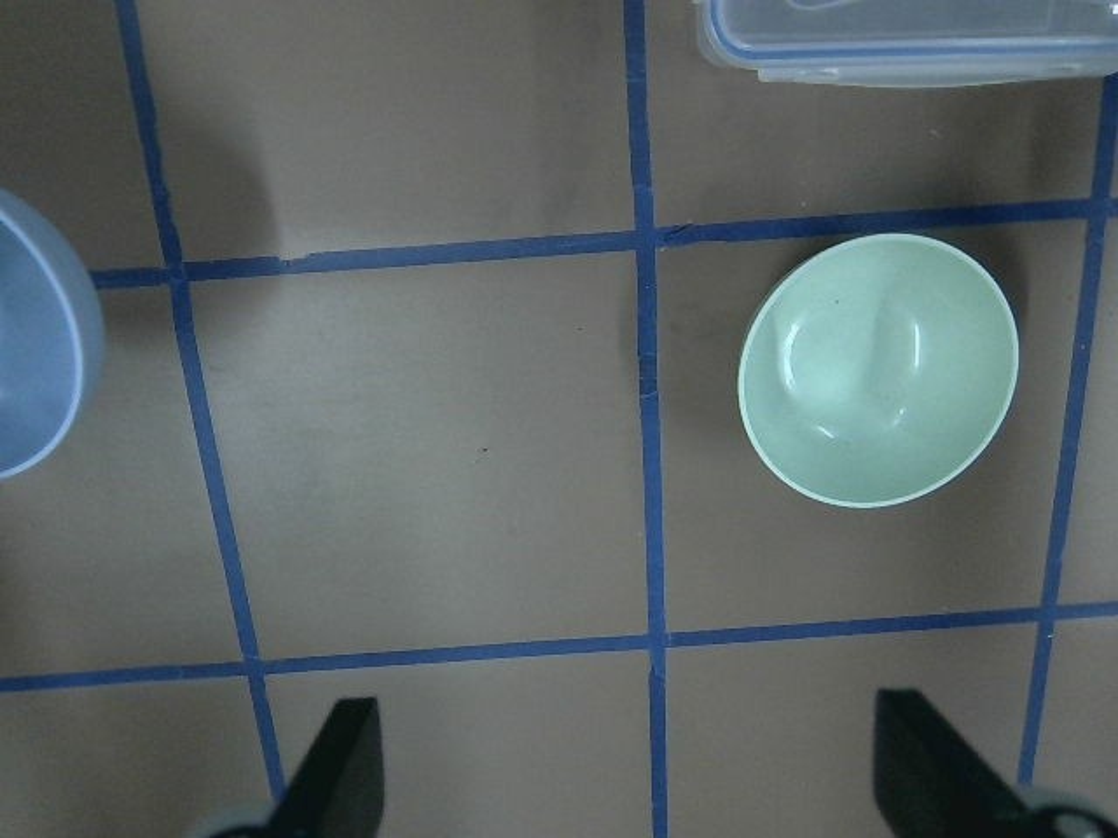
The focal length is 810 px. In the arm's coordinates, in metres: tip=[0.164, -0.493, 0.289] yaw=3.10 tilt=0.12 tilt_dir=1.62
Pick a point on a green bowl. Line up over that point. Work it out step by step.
Green bowl: at (879, 367)
Spot straight below the gripper: (578, 401)
Error right in the picture: about 0.162 m
Error up in the picture: about 0.016 m
Picture right, in the arm's axes = (cos(yaw), sin(yaw)) = (cos(3.10), sin(3.10)) = (-0.999, 0.042)
Picture up, in the arm's axes = (-sin(yaw), cos(yaw)) = (-0.042, -0.999)
Move = error right * picture right + error up * picture up = 0.162 * (-0.999, 0.042) + 0.016 * (-0.042, -0.999) = (-0.163, -0.009) m
New position = tip + move = (0.164, -0.493) + (-0.163, -0.009) = (0.001, -0.502) m
Length of the move = sqrt((-0.163)^2 + (-0.009)^2) = 0.163 m
Lined up to begin with (within 0.02 m)? 0.163 >= 0.02, so no
